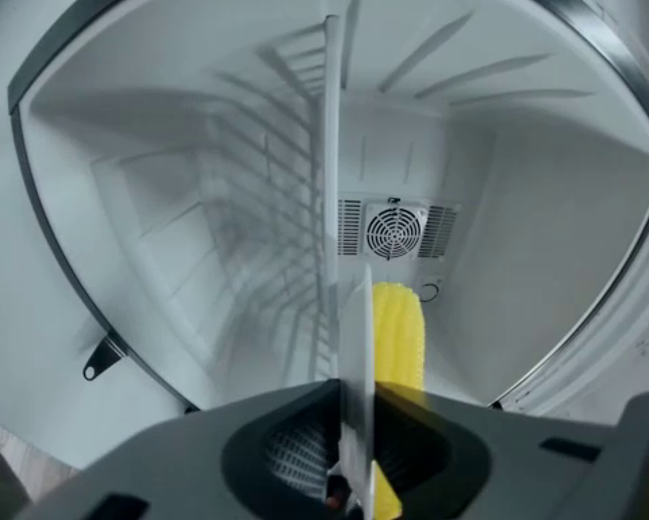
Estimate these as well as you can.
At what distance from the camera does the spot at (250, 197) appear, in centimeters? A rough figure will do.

around 28 centimeters

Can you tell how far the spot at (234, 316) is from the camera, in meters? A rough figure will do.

around 0.33 meters

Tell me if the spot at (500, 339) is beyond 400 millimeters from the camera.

no

